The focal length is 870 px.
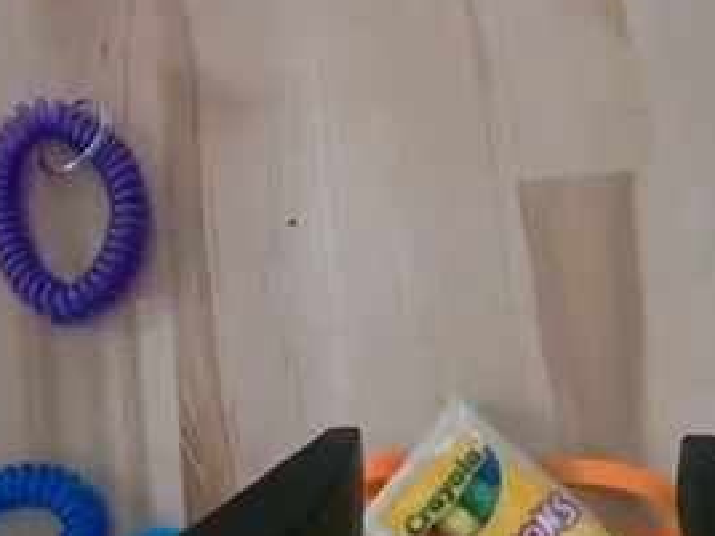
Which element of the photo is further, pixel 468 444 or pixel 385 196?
pixel 385 196

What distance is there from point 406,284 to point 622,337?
0.06 metres

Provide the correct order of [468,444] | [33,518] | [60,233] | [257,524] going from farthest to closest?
[60,233] > [33,518] > [468,444] > [257,524]

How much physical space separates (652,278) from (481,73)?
2.92 inches

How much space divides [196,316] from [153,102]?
0.06 meters

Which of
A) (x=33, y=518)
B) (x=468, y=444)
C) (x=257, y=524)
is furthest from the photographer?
(x=33, y=518)

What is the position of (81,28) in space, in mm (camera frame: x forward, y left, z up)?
(258, 77, 67)

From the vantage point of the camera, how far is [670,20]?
0.24 metres

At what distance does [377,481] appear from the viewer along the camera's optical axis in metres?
0.21

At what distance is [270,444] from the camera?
0.22 metres

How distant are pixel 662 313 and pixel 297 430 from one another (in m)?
0.10

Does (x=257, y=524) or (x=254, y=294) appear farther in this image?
(x=254, y=294)

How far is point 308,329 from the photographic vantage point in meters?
0.23

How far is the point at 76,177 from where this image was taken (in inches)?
9.55

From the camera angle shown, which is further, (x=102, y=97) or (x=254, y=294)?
(x=102, y=97)

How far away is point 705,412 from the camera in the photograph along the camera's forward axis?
0.688 ft

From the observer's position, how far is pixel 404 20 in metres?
0.25

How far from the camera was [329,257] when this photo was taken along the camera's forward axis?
23.1 centimetres

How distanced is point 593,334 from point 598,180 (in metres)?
0.04

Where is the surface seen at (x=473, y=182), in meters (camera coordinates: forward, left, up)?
(0.233, -0.032, 0.023)

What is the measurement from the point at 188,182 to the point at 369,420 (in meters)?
0.08

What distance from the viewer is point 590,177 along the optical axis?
0.23 metres

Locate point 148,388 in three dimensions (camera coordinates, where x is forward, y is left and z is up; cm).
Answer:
(22.5, 5.3, -3.1)
